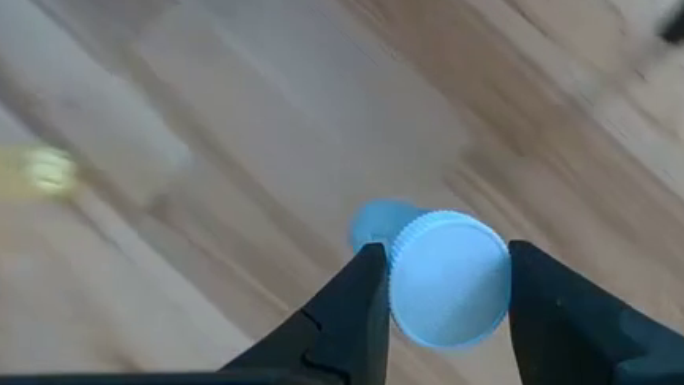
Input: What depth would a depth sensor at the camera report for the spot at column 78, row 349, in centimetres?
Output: about 24.1 centimeters
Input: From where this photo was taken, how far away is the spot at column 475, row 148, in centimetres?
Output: about 20.1 centimeters
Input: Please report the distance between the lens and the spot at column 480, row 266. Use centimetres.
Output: about 9.4 centimeters
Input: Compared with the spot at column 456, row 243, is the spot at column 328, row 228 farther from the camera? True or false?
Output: true
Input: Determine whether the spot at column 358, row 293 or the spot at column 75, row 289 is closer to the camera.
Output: the spot at column 358, row 293
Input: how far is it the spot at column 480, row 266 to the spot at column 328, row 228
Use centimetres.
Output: about 12.4 centimeters
